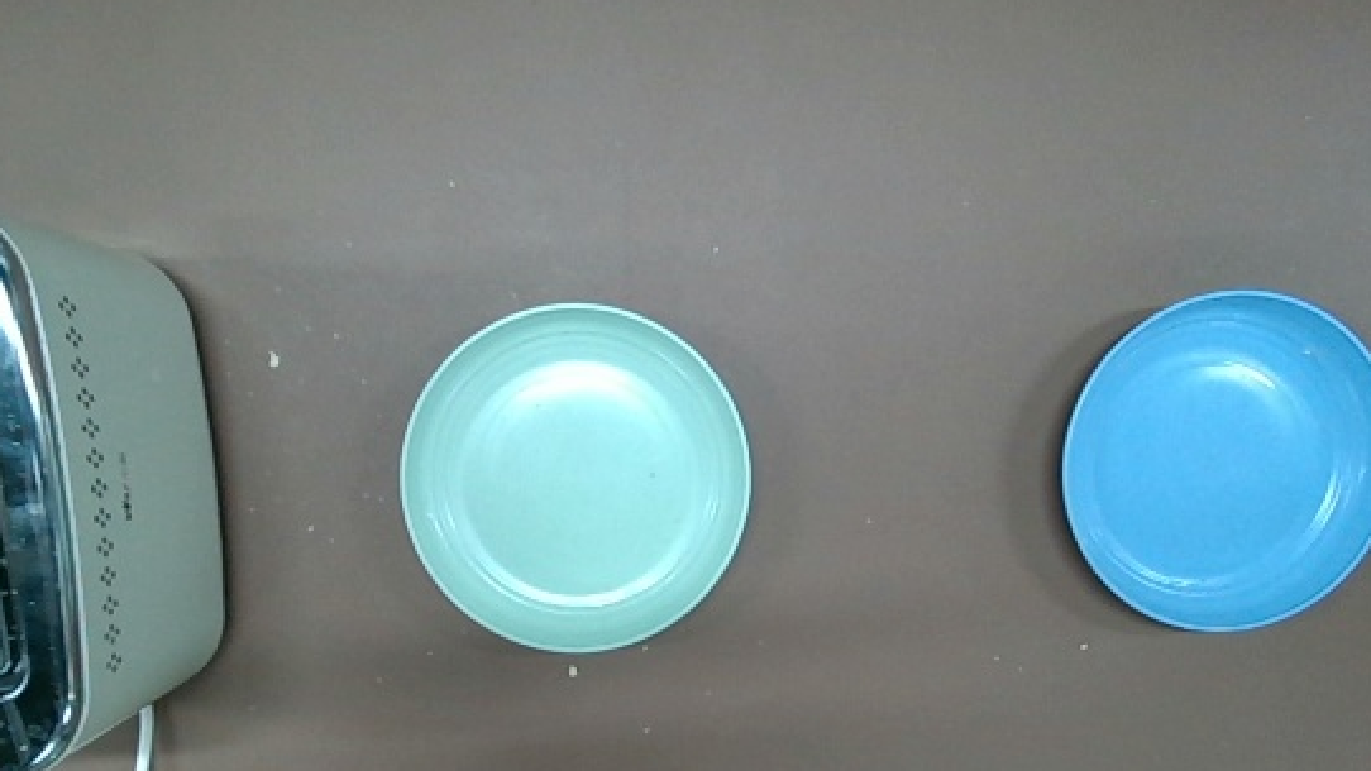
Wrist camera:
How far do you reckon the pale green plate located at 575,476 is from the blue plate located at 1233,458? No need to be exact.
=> 39 cm
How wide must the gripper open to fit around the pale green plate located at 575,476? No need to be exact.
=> 20 cm
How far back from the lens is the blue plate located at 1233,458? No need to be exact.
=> 57 cm
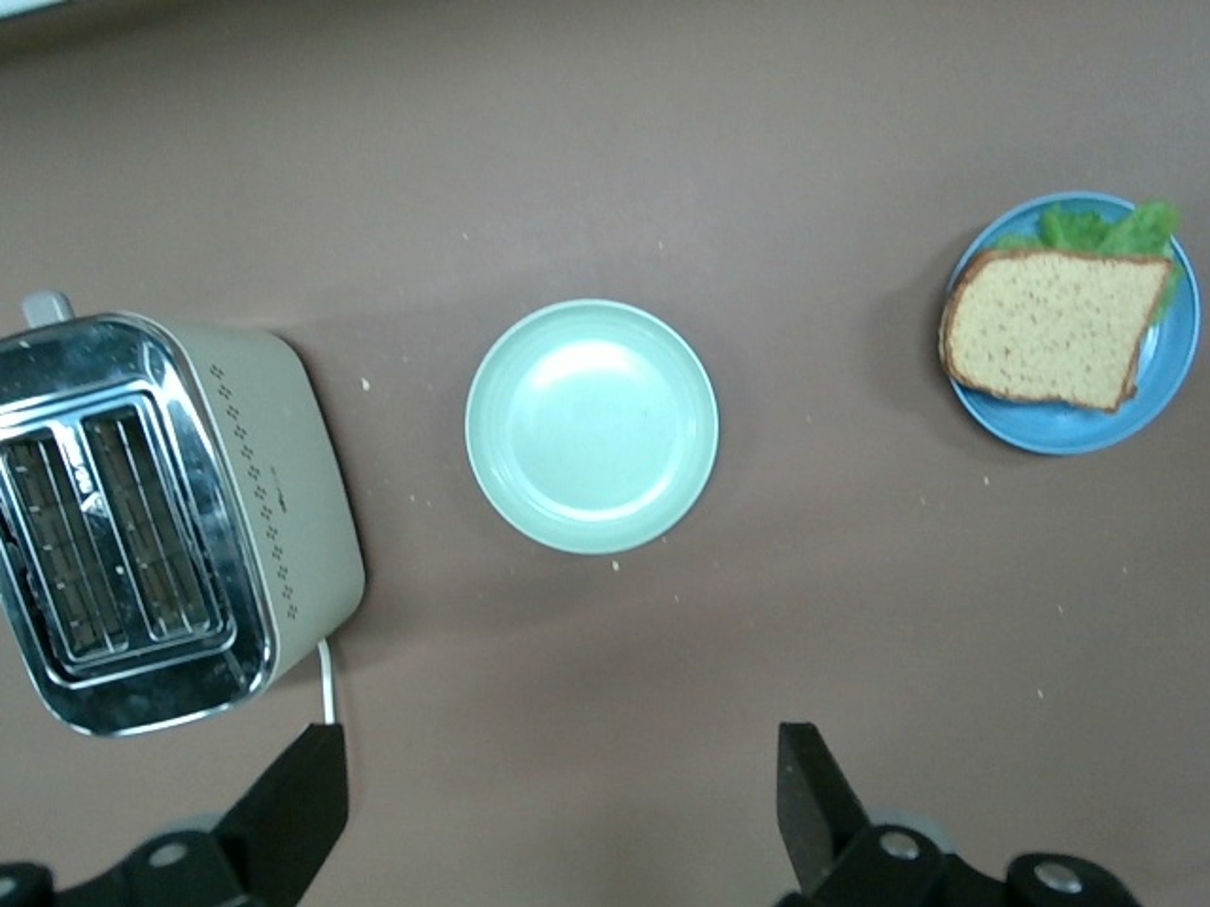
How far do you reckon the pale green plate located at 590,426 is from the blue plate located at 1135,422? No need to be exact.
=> 43 cm
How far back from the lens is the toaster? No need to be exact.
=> 43 cm
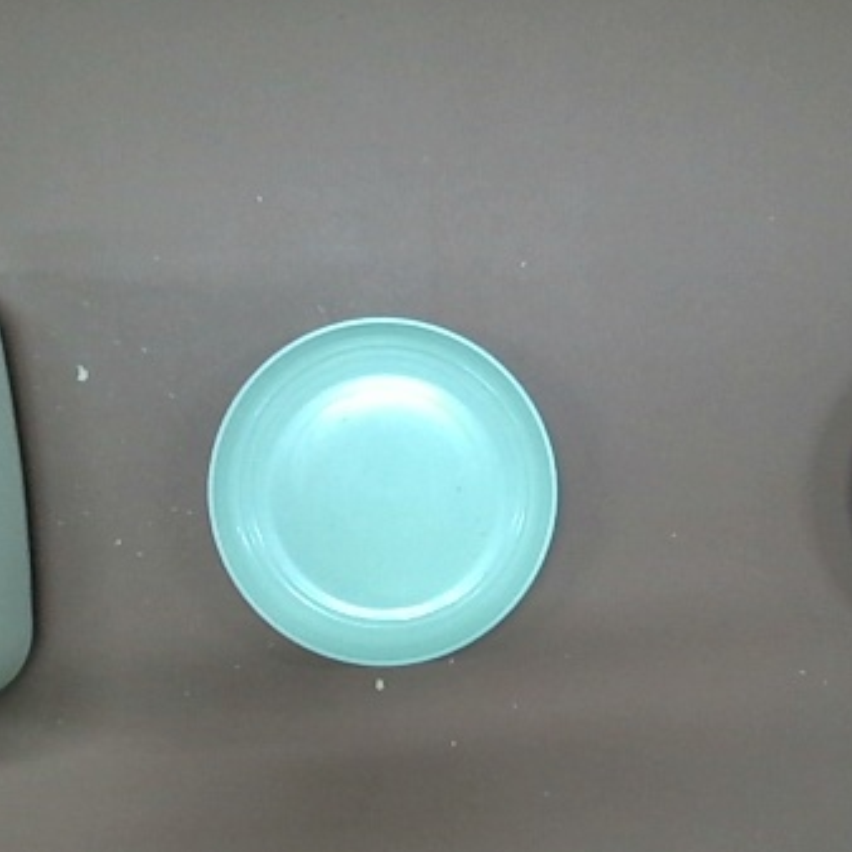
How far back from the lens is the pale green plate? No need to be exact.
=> 57 cm
